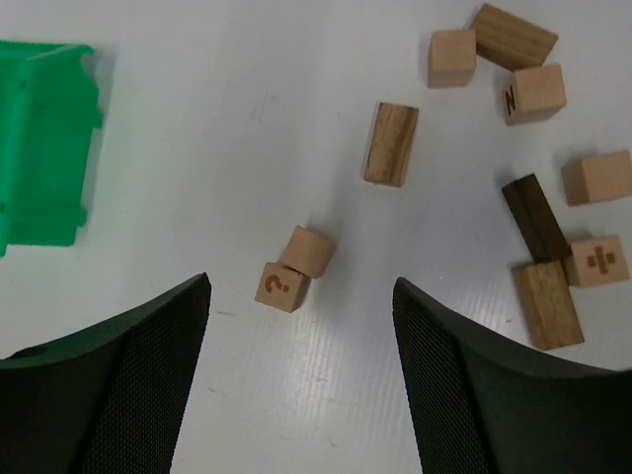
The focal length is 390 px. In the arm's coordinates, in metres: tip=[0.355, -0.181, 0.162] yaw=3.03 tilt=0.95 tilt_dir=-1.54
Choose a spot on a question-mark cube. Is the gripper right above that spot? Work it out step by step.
Question-mark cube: pixel (283, 286)
Going straight down, the gripper lands at: (346, 272)
Gap right in the image ~ -0.042 m
Gap up in the image ~ -0.011 m
Image right, in the arm's axes = (cos(yaw), sin(yaw)) = (cos(3.03), sin(3.03)) = (-0.994, 0.111)
Image up, in the arm's axes = (-sin(yaw), cos(yaw)) = (-0.111, -0.994)
Move = gap right * image right + gap up * image up = -0.042 * (-0.994, 0.111) + (-0.011) * (-0.111, -0.994) = (0.043, 0.006) m
New position = tip + move = (0.355, -0.181) + (0.043, 0.006) = (0.398, -0.175) m
Length of the move = sqrt(0.043**2 + 0.006**2) = 0.043 m
Lined up (within 0.02 m)? 0.043 >= 0.02, so no
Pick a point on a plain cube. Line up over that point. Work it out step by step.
Plain cube: pixel (308, 251)
Going straight down, the gripper lands at: (346, 272)
Gap right in the image ~ -0.025 m
Gap up in the image ~ 0.015 m
Image right, in the arm's axes = (cos(yaw), sin(yaw)) = (cos(3.03), sin(3.03)) = (-0.994, 0.111)
Image up, in the arm's axes = (-sin(yaw), cos(yaw)) = (-0.111, -0.994)
Move = gap right * image right + gap up * image up = -0.025 * (-0.994, 0.111) + 0.015 * (-0.111, -0.994) = (0.023, -0.018) m
New position = tip + move = (0.355, -0.181) + (0.023, -0.018) = (0.378, -0.199) m
Length of the move = sqrt(0.023**2 + (-0.018)**2) = 0.029 m
Lined up before moving (within 0.02 m)? 0.029 >= 0.02, so no
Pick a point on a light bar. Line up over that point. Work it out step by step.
Light bar: pixel (391, 144)
Going straight down, the gripper lands at: (346, 272)
Gap right in the image ~ 0.034 m
Gap up in the image ~ 0.096 m
Image right, in the arm's axes = (cos(yaw), sin(yaw)) = (cos(3.03), sin(3.03)) = (-0.994, 0.111)
Image up, in the arm's axes = (-sin(yaw), cos(yaw)) = (-0.111, -0.994)
Move = gap right * image right + gap up * image up = 0.034 * (-0.994, 0.111) + 0.096 * (-0.111, -0.994) = (-0.044, -0.092) m
New position = tip + move = (0.355, -0.181) + (-0.044, -0.092) = (0.311, -0.273) m
Length of the move = sqrt((-0.044)**2 + (-0.092)**2) = 0.102 m
Lined up before moving (within 0.02 m)? 0.102 >= 0.02, so no
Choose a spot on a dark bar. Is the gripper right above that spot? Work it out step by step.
Dark bar: pixel (533, 217)
Going straight down, the gripper lands at: (346, 272)
Gap right in the image ~ 0.129 m
Gap up in the image ~ 0.040 m
Image right, in the arm's axes = (cos(yaw), sin(yaw)) = (cos(3.03), sin(3.03)) = (-0.994, 0.111)
Image up, in the arm's axes = (-sin(yaw), cos(yaw)) = (-0.111, -0.994)
Move = gap right * image right + gap up * image up = 0.129 * (-0.994, 0.111) + 0.040 * (-0.111, -0.994) = (-0.133, -0.025) m
New position = tip + move = (0.355, -0.181) + (-0.133, -0.025) = (0.222, -0.206) m
Length of the move = sqrt((-0.133)**2 + (-0.025)**2) = 0.135 m
Lined up (within 0.02 m)? 0.135 >= 0.02, so no
